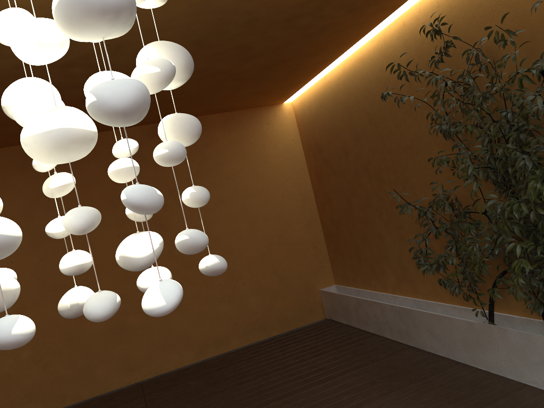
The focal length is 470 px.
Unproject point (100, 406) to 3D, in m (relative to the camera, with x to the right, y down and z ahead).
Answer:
(-1.82, 2.15, 4.99)

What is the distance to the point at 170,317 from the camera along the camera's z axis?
5751 mm

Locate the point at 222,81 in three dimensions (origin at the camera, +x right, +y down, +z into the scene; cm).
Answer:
(-50, -124, 476)

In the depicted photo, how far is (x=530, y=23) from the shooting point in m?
2.97

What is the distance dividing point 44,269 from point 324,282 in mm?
3497

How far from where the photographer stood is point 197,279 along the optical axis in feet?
19.3

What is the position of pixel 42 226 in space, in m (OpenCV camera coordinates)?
(-2.62, 0.25, 5.38)

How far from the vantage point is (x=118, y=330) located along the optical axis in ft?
18.2

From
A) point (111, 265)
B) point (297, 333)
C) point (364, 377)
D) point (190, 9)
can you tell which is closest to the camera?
point (190, 9)

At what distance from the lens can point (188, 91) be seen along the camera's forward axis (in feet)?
15.9

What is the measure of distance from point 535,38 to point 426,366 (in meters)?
2.67

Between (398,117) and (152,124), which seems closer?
(398,117)

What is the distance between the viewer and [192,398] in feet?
15.1

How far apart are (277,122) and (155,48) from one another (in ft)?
17.3

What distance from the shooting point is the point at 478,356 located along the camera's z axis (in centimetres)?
374

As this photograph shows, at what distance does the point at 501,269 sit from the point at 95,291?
4291 mm

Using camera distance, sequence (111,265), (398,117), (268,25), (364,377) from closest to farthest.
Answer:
(268,25)
(364,377)
(398,117)
(111,265)

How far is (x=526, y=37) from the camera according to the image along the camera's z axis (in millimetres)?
3020

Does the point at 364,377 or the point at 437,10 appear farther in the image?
the point at 364,377

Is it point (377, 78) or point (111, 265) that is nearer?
point (377, 78)

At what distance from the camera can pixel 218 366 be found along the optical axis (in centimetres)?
540

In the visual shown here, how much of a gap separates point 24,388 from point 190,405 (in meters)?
2.11

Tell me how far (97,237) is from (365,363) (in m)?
3.34
